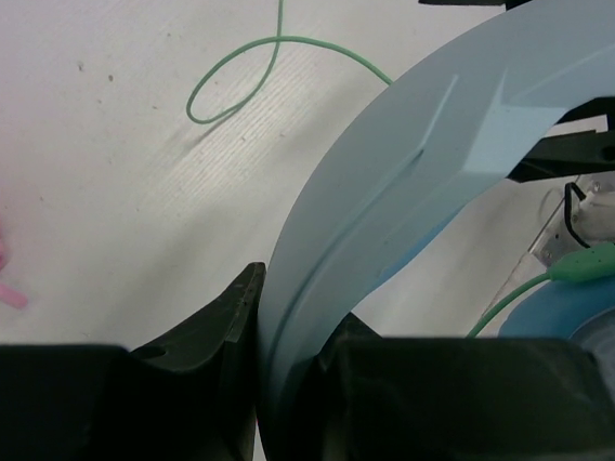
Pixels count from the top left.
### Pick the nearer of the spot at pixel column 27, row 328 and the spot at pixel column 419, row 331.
The spot at pixel column 27, row 328.

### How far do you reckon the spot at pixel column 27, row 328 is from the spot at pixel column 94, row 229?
~4 in.

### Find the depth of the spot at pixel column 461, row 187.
~3 in.

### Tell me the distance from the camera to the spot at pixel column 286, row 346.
~3 in.

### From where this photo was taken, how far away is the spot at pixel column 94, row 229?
~15 in.

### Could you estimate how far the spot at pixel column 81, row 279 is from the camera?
~15 in.

